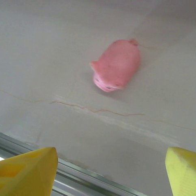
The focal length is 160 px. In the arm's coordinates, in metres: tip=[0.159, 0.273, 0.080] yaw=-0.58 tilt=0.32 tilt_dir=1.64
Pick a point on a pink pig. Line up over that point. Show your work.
Pink pig: pixel (116, 69)
Going straight down, the gripper lands at: (124, 118)
Offset right in the picture ≈ -0.005 m
Offset up in the picture ≈ 0.048 m
Picture right, in the arm's axes = (cos(yaw), sin(yaw)) = (cos(-0.58), sin(-0.58)) = (0.836, -0.548)
Picture up, in the arm's axes = (-sin(yaw), cos(yaw)) = (0.548, 0.836)
Move = offset right × picture right + offset up × picture up = -0.005 × (0.836, -0.548) + 0.048 × (0.548, 0.836) = (0.022, 0.043) m
Target = tip + move = (0.159, 0.273) + (0.022, 0.043) = (0.181, 0.316) m
Distance to move = √(0.022² + 0.043²) = 0.048 m
Already lined up (within 0.02 m)? 0.048 ≥ 0.02, so no
